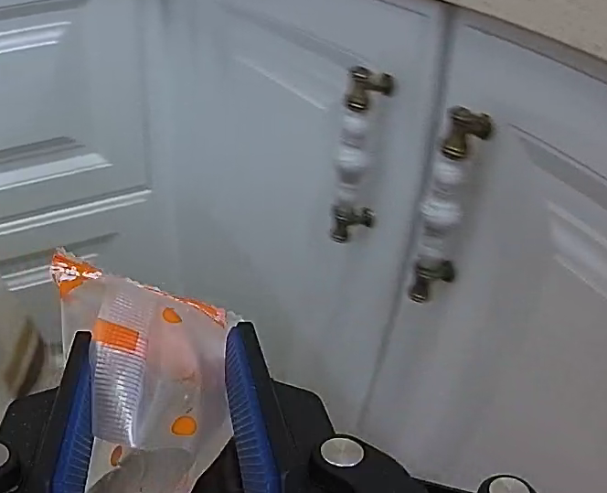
(1) For this image, is pixel x=376, y=151 less than 6 inches away from the camera?
(A) No (B) Yes
Solution: (A) No
(2) If you measured from the camera, would pixel x=189, y=388 or pixel x=207, y=165 be closer?
(A) pixel x=207, y=165 (B) pixel x=189, y=388
Solution: (B) pixel x=189, y=388
(3) How far is it from pixel x=433, y=231 over to pixel x=493, y=359?
(A) 3.5 inches (B) 2.2 inches (C) 5.6 inches
Solution: (A) 3.5 inches
(4) How do pixel x=294, y=334 and pixel x=353, y=109 compare, which is closer to the camera?
(A) pixel x=294, y=334 (B) pixel x=353, y=109
Solution: (B) pixel x=353, y=109
(5) What's the spatial distance between pixel x=189, y=388 and pixel x=376, y=151?
(A) 2.7 inches (B) 6.6 inches (C) 10.5 inches (D) 4.2 inches
Solution: (C) 10.5 inches
(6) Could you tell me how far apart pixel x=353, y=109 and pixel x=294, y=334 really are?
(A) 10.6 inches (B) 19.5 inches
Solution: (A) 10.6 inches
(7) i need the depth for pixel x=493, y=359
(A) 12.6 inches (B) 19.5 inches
Solution: (A) 12.6 inches
